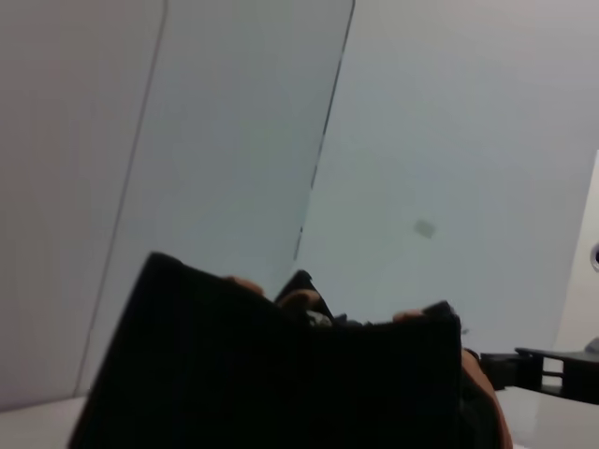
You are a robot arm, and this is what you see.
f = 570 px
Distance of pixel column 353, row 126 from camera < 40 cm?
No.
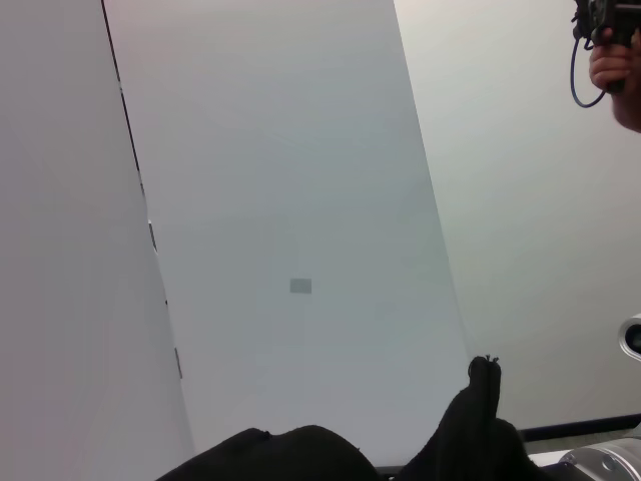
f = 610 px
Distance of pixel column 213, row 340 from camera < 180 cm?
Yes.
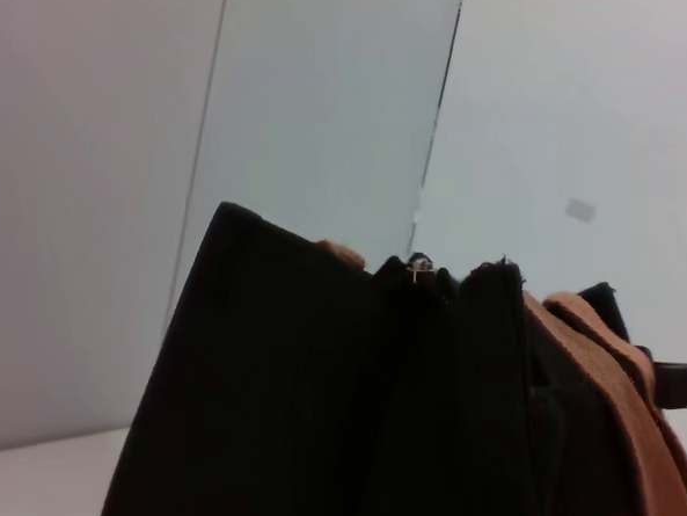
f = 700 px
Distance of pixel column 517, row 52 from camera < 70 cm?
No.
